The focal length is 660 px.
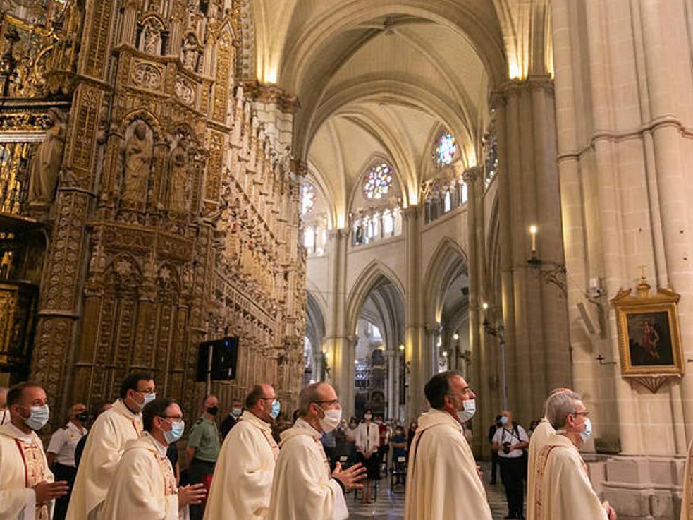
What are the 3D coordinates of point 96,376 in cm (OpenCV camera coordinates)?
(-330, 154, 894)

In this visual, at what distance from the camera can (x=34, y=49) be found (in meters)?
11.9

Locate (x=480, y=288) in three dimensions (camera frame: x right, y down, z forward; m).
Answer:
(5.19, 1.09, 25.16)

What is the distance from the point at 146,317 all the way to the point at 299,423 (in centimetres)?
628

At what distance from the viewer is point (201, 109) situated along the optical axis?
11000 mm

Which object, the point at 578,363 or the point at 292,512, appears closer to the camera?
the point at 292,512

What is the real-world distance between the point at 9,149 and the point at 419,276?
75.8 ft

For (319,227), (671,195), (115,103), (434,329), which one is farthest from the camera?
(319,227)

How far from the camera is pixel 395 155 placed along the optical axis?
32544 millimetres

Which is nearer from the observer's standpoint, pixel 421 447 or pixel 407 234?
pixel 421 447

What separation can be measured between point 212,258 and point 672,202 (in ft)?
23.3

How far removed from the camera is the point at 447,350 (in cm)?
3826

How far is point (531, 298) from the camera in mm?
16191

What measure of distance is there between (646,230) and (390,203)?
84.7 feet

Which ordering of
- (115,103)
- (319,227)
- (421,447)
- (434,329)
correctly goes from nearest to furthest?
(421,447)
(115,103)
(434,329)
(319,227)

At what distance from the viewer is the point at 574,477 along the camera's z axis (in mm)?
3446

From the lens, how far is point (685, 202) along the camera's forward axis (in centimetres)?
835

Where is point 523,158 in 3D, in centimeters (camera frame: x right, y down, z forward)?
(465, -266, 1695)

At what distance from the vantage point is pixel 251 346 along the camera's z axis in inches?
622

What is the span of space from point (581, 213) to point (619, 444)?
3.31m

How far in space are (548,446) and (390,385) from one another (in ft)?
111

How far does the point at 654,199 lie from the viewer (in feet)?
27.9

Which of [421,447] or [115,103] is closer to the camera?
[421,447]
